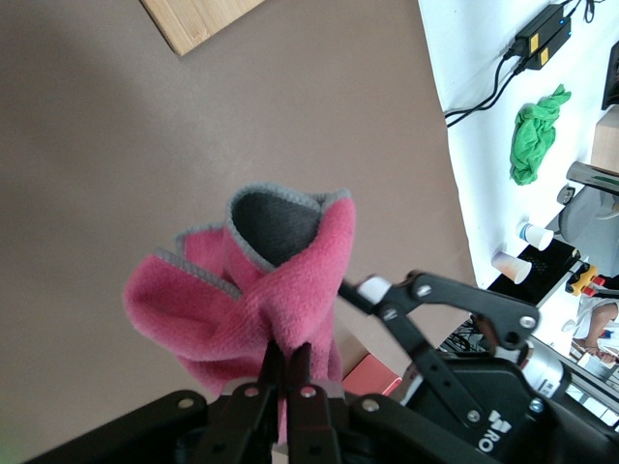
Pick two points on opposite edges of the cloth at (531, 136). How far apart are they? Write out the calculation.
True span ≈ 21.0 cm
Edges: (516, 181), (546, 98)
Apparent span = √((546 - 516)² + (181 - 98)²) = 88 px
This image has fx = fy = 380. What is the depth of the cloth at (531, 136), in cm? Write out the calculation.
Depth = focal length × true span / apparent span = 380 × 21.0 / 88 = 90.7 cm
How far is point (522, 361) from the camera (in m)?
0.21
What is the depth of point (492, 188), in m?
0.95
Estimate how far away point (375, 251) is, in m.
0.79
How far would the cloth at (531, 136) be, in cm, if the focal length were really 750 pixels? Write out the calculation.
Depth = focal length × true span / apparent span = 750 × 21.0 / 88 = 179.0 cm
